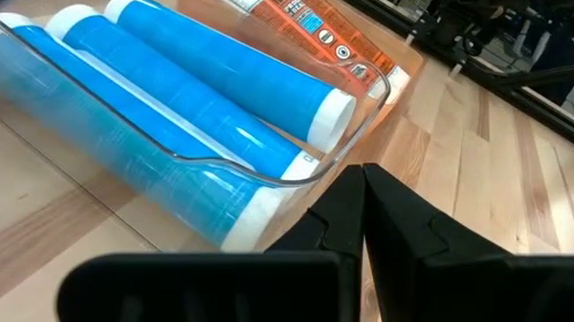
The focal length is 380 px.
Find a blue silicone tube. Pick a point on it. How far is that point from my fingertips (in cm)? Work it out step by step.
Where the fingertips would meet: at (365, 182), depth: about 11.0 cm
Blue silicone tube: at (288, 97), depth: about 27.5 cm
Ahead = object depth - fingertip depth = 27.5 - 11.0 = 16.5 cm
Right of the fingertips: about -4.2 cm
Down from the fingertips: about -3.3 cm
Straight-line distance = sqrt(ahead^2 + right^2 + down^2) = sqrt(16.5^2 + (-4.2)^2 + (-3.3)^2) = 17.3 cm
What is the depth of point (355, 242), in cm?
6.3
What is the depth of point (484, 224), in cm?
39.8
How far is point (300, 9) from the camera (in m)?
0.403
